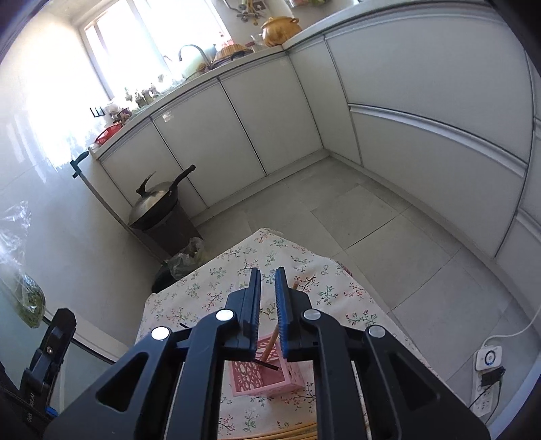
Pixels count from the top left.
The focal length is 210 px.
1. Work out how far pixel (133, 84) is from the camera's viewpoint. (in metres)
1.135 m
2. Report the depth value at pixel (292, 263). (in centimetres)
45.3 cm
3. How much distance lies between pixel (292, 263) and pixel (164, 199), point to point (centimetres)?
68.0 cm
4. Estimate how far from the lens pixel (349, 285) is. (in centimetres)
36.3 cm
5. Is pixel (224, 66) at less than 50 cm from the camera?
No
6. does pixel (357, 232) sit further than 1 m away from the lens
No
